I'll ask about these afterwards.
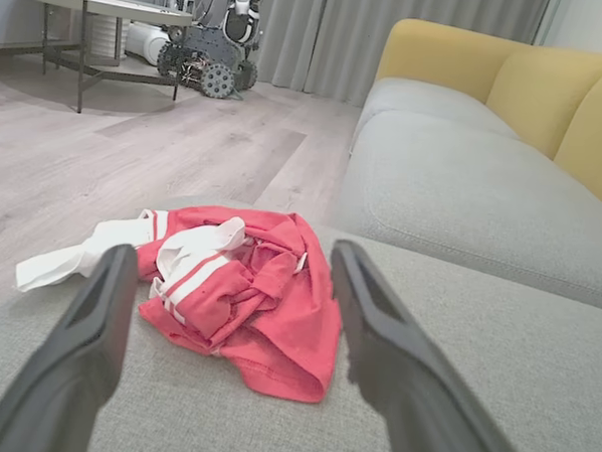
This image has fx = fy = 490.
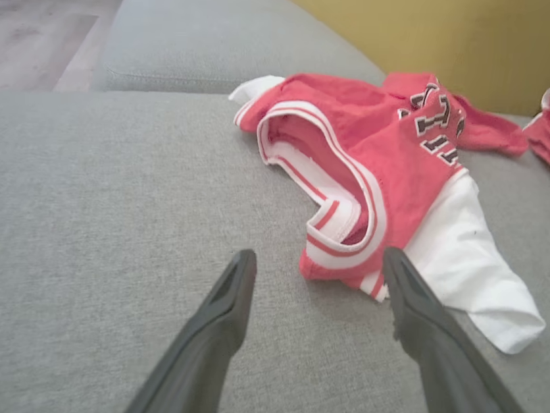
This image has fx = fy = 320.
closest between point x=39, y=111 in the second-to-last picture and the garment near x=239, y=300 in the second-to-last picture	garment near x=239, y=300 in the second-to-last picture
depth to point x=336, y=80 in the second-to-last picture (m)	3.743
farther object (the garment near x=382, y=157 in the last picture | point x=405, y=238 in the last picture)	garment near x=382, y=157 in the last picture
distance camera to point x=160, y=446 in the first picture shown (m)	0.268
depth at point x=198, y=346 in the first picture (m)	0.330
